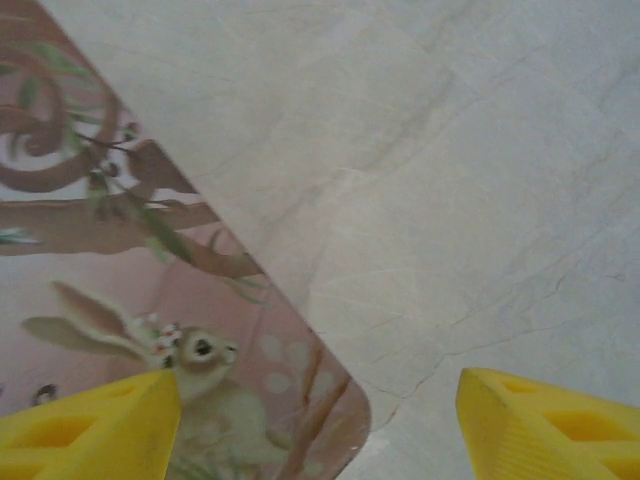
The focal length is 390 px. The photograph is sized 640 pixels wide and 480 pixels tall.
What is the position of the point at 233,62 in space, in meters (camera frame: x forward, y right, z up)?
(0.211, -0.044, 0.096)

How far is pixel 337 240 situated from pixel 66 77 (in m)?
0.143

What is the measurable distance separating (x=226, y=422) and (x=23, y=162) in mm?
91

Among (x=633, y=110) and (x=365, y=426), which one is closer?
(x=365, y=426)

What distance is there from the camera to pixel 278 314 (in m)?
0.119

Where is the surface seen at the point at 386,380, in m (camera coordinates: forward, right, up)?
(0.216, 0.040, -0.077)

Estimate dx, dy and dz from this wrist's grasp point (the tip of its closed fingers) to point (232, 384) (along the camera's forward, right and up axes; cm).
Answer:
(2.2, -2.5, -0.7)

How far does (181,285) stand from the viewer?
0.113m

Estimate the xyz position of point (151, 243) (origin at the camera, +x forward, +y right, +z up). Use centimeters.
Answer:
(11.2, -4.7, -0.1)

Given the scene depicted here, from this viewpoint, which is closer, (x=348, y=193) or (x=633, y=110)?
(x=348, y=193)

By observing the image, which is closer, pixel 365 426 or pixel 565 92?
pixel 365 426

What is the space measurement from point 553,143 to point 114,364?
0.932 feet

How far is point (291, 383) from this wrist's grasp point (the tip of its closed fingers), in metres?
0.028

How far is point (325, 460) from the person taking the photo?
0.391 feet

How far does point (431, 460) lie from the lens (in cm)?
21.9

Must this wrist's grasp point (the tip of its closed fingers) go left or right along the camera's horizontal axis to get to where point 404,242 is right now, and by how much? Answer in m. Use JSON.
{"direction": "right", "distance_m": 0.051}

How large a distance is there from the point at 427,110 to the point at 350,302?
0.413 feet

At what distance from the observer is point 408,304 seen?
0.735 ft

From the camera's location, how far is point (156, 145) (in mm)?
115

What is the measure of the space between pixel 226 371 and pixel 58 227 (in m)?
0.061

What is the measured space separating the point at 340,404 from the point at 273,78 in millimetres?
172

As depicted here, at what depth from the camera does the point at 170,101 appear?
200mm

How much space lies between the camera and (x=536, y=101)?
0.262 m

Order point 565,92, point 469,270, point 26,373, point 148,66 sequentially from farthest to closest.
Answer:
point 565,92
point 469,270
point 148,66
point 26,373

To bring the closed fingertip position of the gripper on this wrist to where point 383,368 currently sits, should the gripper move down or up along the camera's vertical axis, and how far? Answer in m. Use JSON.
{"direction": "down", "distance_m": 0.035}

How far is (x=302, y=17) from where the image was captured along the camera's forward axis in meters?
0.223

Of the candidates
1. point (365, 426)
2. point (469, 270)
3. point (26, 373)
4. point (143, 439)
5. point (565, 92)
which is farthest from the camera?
point (565, 92)
